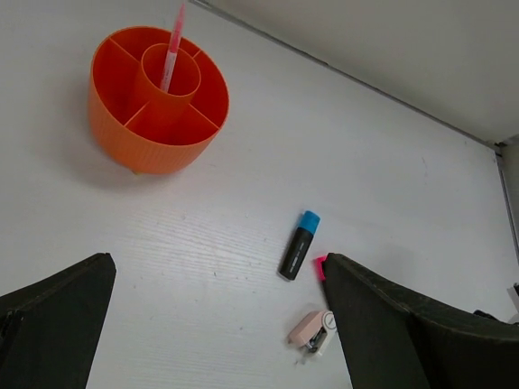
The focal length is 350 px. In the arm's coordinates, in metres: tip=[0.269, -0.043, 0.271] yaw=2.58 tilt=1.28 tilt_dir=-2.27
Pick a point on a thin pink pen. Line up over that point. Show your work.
Thin pink pen: pixel (177, 33)
Going straight down, the gripper lands at: (123, 316)
Gap right in the picture: about 0.005 m
Gap up in the picture: about 0.261 m
Picture right, in the arm's axes = (cos(yaw), sin(yaw)) = (cos(2.58), sin(2.58)) = (-0.846, 0.533)
Picture up, in the arm's axes = (-sin(yaw), cos(yaw)) = (-0.533, -0.846)
Move = gap right * picture right + gap up * picture up = 0.005 * (-0.846, 0.533) + 0.261 * (-0.533, -0.846) = (-0.143, -0.218) m
Target = tip + move = (0.269, -0.043) + (-0.143, -0.218) = (0.126, -0.261) m
Distance to move = sqrt((-0.143)^2 + (-0.218)^2) = 0.261 m
Lined up to begin with (within 0.02 m)? 0.261 >= 0.02, so no
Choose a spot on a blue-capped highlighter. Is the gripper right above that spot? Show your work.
Blue-capped highlighter: pixel (305, 232)
Going straight down, the gripper lands at: (123, 316)
Gap right in the picture: about 0.233 m
Gap up in the picture: about 0.120 m
Picture right, in the arm's axes = (cos(yaw), sin(yaw)) = (cos(2.58), sin(2.58)) = (-0.846, 0.533)
Picture up, in the arm's axes = (-sin(yaw), cos(yaw)) = (-0.533, -0.846)
Move = gap right * picture right + gap up * picture up = 0.233 * (-0.846, 0.533) + 0.120 * (-0.533, -0.846) = (-0.261, 0.023) m
Target = tip + move = (0.269, -0.043) + (-0.261, 0.023) = (0.008, -0.020) m
Distance to move = sqrt((-0.261)^2 + 0.023^2) = 0.262 m
Lined up (within 0.02 m)? 0.262 >= 0.02, so no
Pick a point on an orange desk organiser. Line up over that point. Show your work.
Orange desk organiser: pixel (152, 130)
Going straight down, the gripper lands at: (123, 316)
Gap right in the picture: about 0.004 m
Gap up in the picture: about 0.199 m
Picture right, in the arm's axes = (cos(yaw), sin(yaw)) = (cos(2.58), sin(2.58)) = (-0.846, 0.533)
Picture up, in the arm's axes = (-sin(yaw), cos(yaw)) = (-0.533, -0.846)
Move = gap right * picture right + gap up * picture up = 0.004 * (-0.846, 0.533) + 0.199 * (-0.533, -0.846) = (-0.109, -0.166) m
Target = tip + move = (0.269, -0.043) + (-0.109, -0.166) = (0.160, -0.209) m
Distance to move = sqrt((-0.109)^2 + (-0.166)^2) = 0.199 m
Lined up to begin with (within 0.02 m)? 0.199 >= 0.02, so no
